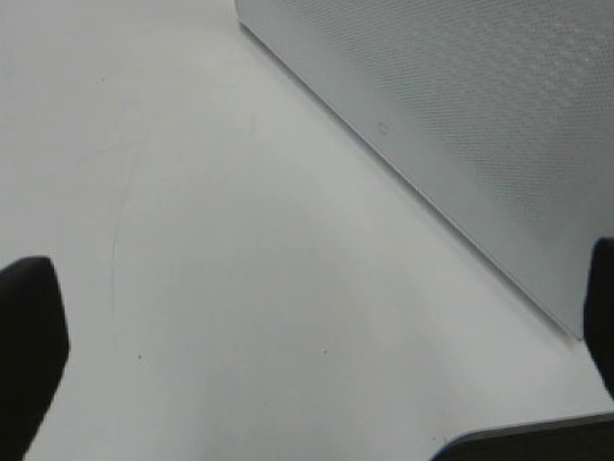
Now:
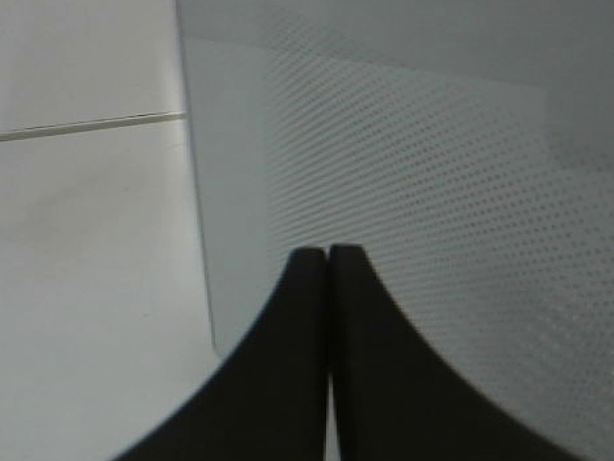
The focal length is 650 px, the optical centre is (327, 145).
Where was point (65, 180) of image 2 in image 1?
out of view
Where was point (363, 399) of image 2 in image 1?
on the gripper
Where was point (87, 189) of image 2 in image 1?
out of view
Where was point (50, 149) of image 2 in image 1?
out of view
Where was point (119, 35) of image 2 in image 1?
out of view
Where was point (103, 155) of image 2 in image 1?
out of view
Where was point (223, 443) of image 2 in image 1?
on the gripper
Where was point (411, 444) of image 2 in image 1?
on the gripper
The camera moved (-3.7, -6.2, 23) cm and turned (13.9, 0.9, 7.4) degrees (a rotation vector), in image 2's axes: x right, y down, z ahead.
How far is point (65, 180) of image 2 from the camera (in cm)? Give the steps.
Same point in image 1: out of view, so can't triangulate
Depth by eye ≈ 44.0 cm
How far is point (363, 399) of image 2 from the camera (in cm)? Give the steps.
Same point in image 1: it moves with the camera, so can't triangulate
Depth by eye ≈ 7.2 cm
